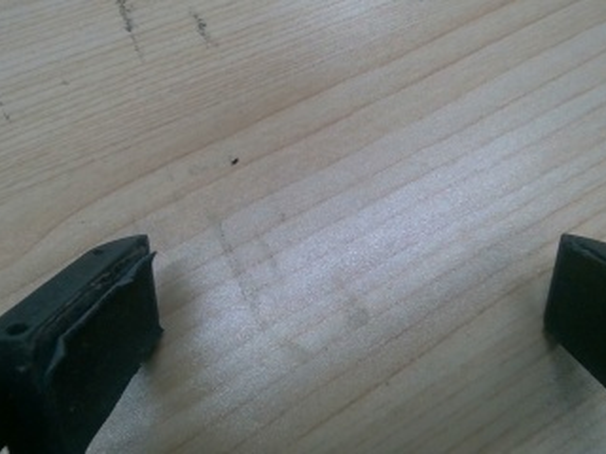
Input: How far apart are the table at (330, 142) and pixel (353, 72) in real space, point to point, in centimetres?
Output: 2.6
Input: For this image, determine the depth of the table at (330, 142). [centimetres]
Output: 11.5
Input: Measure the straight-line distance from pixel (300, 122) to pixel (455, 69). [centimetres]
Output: 5.1
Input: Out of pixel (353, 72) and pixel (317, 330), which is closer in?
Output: pixel (317, 330)
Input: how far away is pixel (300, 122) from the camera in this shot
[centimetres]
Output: 11.8
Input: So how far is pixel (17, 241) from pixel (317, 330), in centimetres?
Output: 8.1
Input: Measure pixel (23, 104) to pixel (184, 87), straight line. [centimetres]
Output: 4.8
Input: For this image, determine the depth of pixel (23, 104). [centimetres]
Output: 12.1
